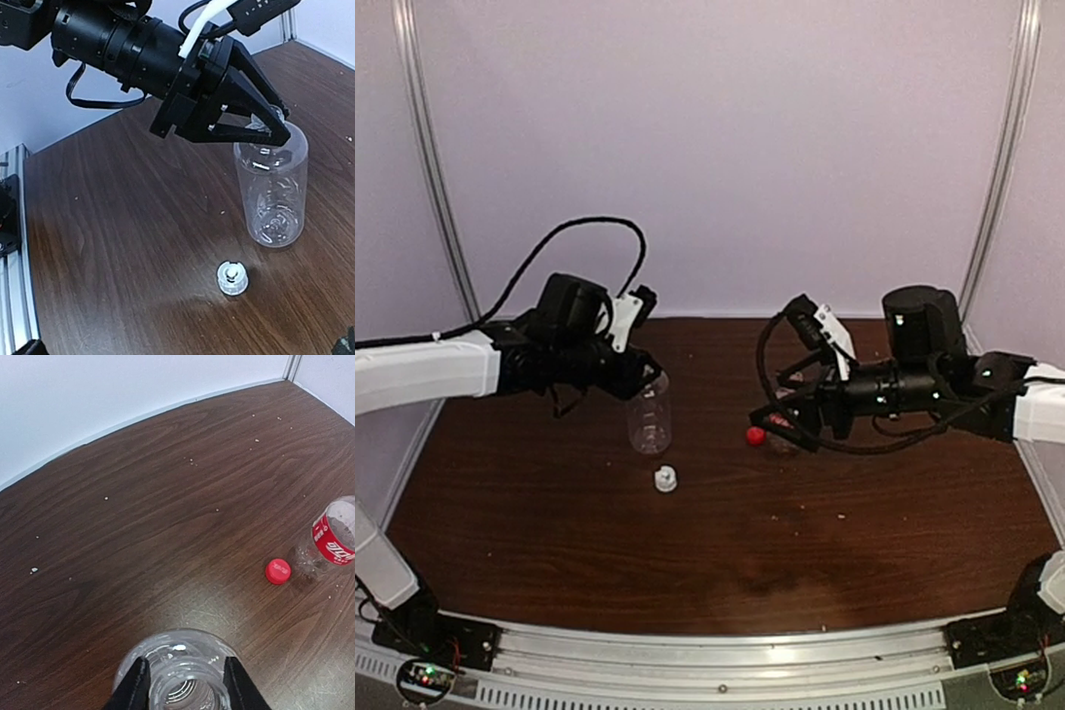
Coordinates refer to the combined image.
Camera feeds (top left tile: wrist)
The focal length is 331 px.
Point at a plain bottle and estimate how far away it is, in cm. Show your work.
Location: (270, 195)
Opposite edges: (237, 176), (306, 176)
Size in pixels = 306 - 237 = 69 px
Physical size ≈ 6.8 cm
Depth = focal length · physical size / size in pixels = 331 · 6.8 / 69 = 32.6 cm
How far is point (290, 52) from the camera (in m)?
0.70
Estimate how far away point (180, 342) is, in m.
0.33
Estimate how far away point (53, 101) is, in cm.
66.5
